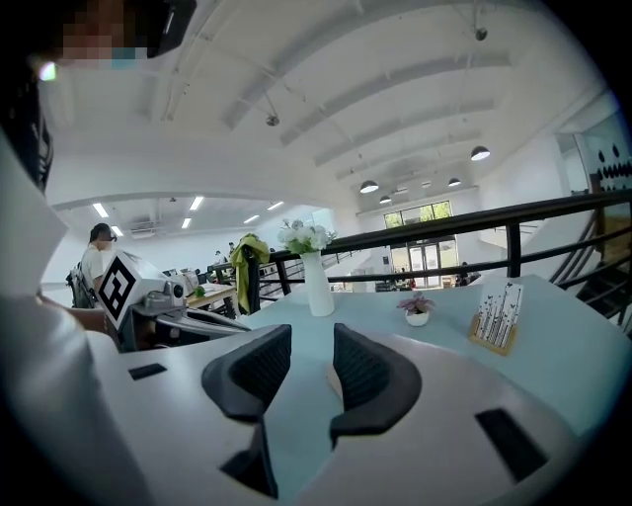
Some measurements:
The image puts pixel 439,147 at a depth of 10.6 ft.
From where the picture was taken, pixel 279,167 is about 11.2 ft away.
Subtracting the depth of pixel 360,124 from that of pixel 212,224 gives 5.2 ft.
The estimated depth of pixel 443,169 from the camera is 12.9 ft.
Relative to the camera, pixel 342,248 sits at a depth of 2.7 ft.
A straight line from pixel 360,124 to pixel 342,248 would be 12.2 ft long.
